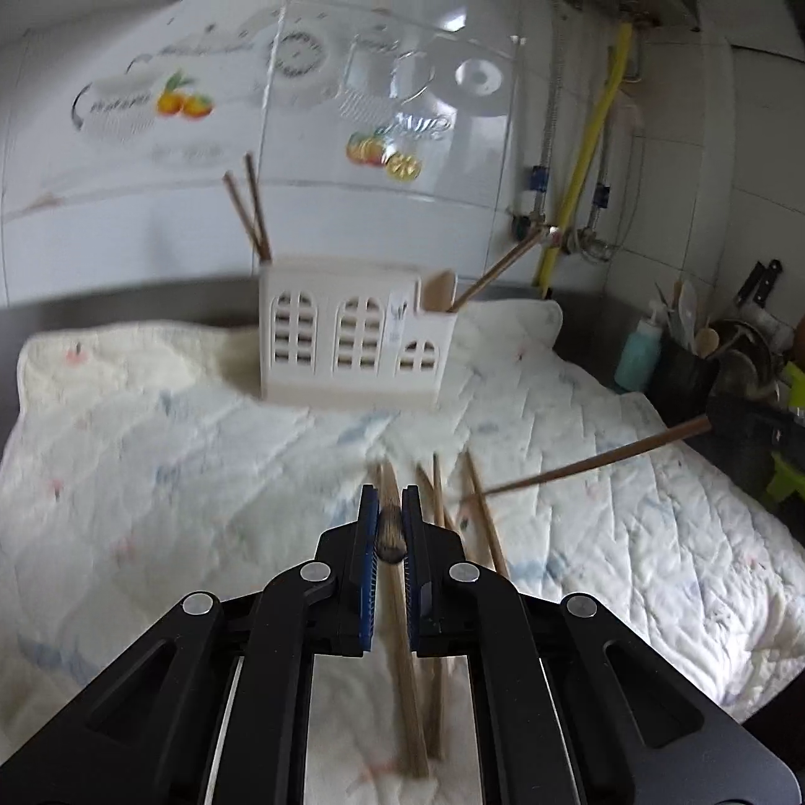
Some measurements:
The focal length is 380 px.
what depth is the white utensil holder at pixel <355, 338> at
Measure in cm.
35.3 cm.
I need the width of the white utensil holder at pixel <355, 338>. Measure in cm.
18.6 cm.
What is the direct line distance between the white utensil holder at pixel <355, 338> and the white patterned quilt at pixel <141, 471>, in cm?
22.6 cm.
